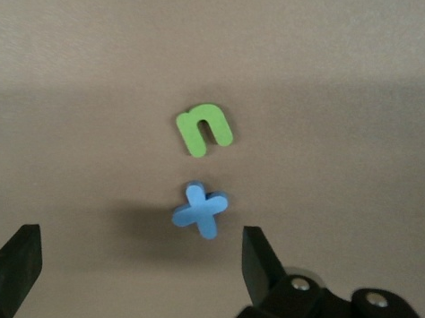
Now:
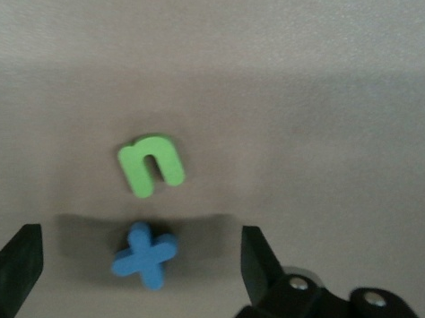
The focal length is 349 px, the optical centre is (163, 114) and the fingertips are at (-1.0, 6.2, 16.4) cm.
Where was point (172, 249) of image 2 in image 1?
[224, 202]
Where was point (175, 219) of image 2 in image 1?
[226, 177]
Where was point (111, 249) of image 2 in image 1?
[172, 204]
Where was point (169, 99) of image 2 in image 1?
[218, 74]
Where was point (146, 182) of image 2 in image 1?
[200, 143]
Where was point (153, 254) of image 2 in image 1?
[208, 207]
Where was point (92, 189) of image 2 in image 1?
[154, 152]
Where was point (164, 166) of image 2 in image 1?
[215, 129]
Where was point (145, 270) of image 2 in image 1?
[201, 220]
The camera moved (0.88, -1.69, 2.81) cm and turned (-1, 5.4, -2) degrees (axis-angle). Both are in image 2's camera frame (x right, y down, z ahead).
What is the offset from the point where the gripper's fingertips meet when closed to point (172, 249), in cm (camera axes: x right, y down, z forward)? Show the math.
Match in image 1: (224, 202)
Lens distortion: small
Without the rotation = (224, 202) rotated by (1, -5.4, 2) degrees = (187, 196)
Parallax in y = 196 - 249 = -53 px
Pixels from centre = 196 - 114 = 82 px
Depth = (focal length * move down - pixels from centre * move ahead) / parallax = (349 * (-1.69) - 82 * 2.81) / (-53) = (-589.81 - 230.42) / (-53) = -820.23 / (-53) = 15.5 cm
Right of the camera = (x - centre x) * depth / focal length = (172 - 163) * 15.5 / 349 = 0.4 cm
Down from the camera = (y - centre y) * depth / focal length = (249 - 114) * 15.5 / 349 = 6.0 cm
Offset = (right, down, depth) - fingertips = (0.4, 6.0, 15.5) - (-1.0, 6.2, 16.4) = (1.4, -0.2, -0.9) cm
Between the fingers? yes
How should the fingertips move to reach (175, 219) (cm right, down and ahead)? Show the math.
Match in image 1: (226, 177)
Lens distortion: small
Without the rotation = (226, 177) rotated by (1, -5.4, 2) degrees = (190, 172)
Parallax in y = 172 - 219 = -47 px
Pixels from centre = 172 - 114 = 58 px
Depth = (focal length * move down - pixels from centre * move ahead) / parallax = (349 * (-1.69) - 58 * 2.81) / (-47) = (-589.81 - 162.98) / (-47) = -752.79 / (-47) = 16.0 cm
Right of the camera = (x - centre x) * depth / focal length = (175 - 163) * 16.0 / 349 = 0.6 cm
Down from the camera = (y - centre y) * depth / focal length = (219 - 114) * 16.0 / 349 = 4.8 cm
Offset = (right, down, depth) - fingertips = (0.6, 4.8, 16.0) - (-1.0, 6.2, 16.4) = (1.6, -1.4, -0.4) cm
Between the fingers? maybe
